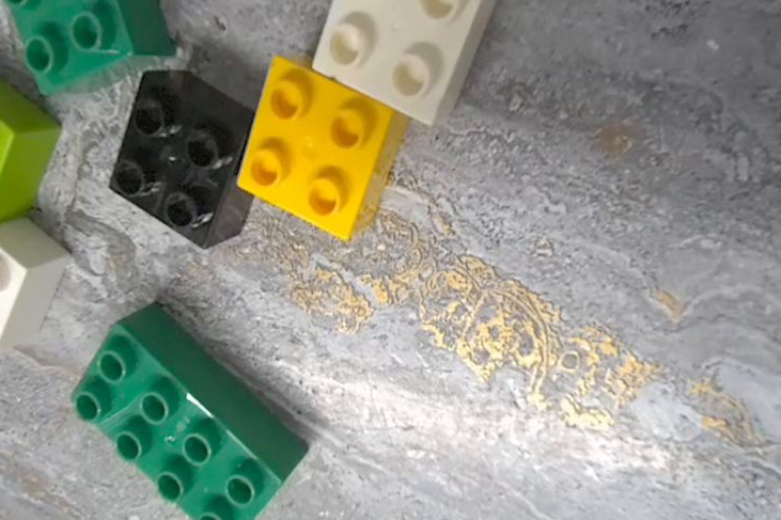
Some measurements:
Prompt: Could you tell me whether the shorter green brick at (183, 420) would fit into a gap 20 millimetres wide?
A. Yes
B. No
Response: B

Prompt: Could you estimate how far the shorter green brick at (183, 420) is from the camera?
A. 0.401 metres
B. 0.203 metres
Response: B

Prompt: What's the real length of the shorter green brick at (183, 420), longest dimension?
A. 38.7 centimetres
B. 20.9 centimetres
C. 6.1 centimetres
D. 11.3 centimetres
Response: C

